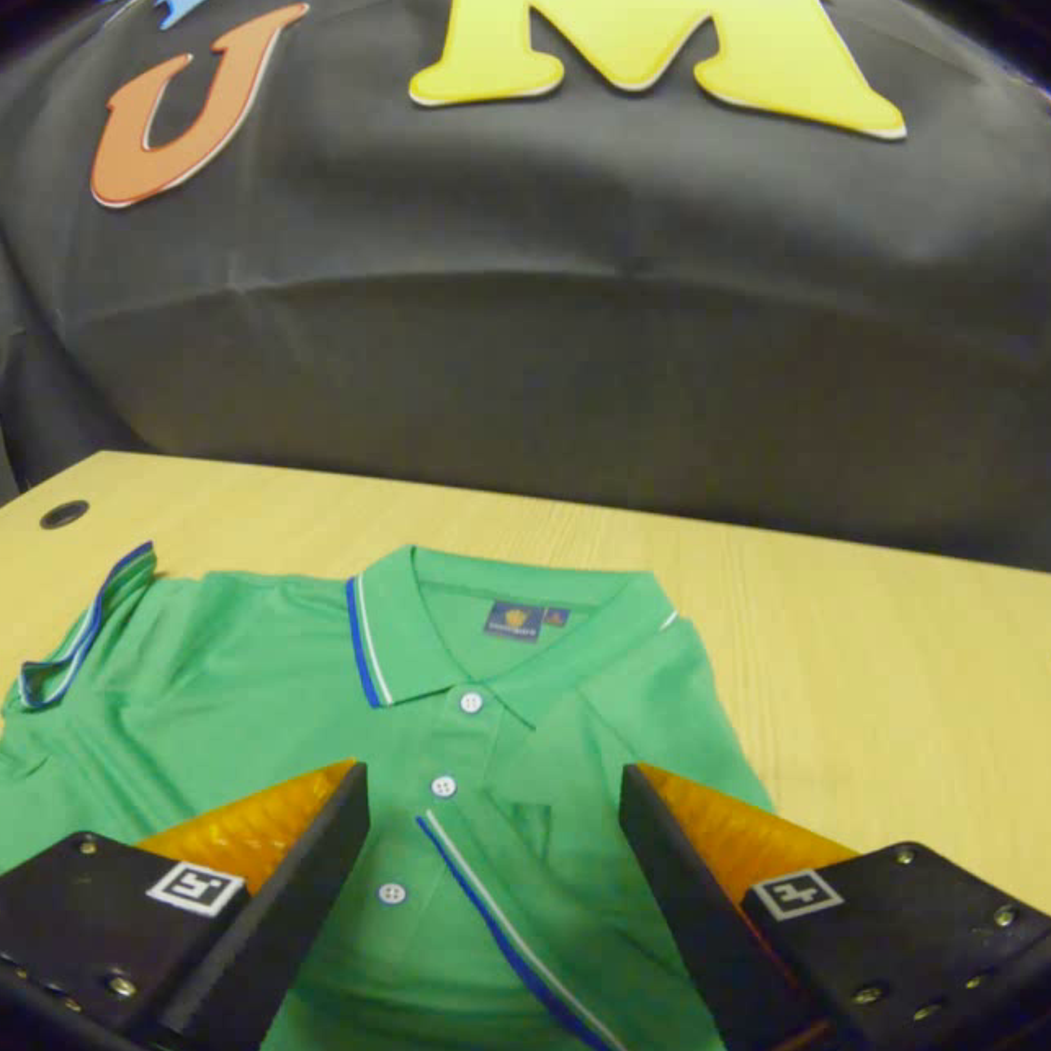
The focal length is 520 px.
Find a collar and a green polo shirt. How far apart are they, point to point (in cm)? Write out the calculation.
Collar: pixel (399, 648), depth: about 24.2 cm
Green polo shirt: pixel (492, 675), depth: about 23.6 cm
Difference in the image plane: about 4.6 cm
Depth difference = 24.2 - 23.6 = 0.6 cm
Total distance = sqrt(difference in the image plane^2 + depth difference^2) = sqrt(4.6^2 + 0.6^2) = 4.6 cm
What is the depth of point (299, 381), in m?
0.38
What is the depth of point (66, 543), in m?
0.30
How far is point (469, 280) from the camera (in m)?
0.30
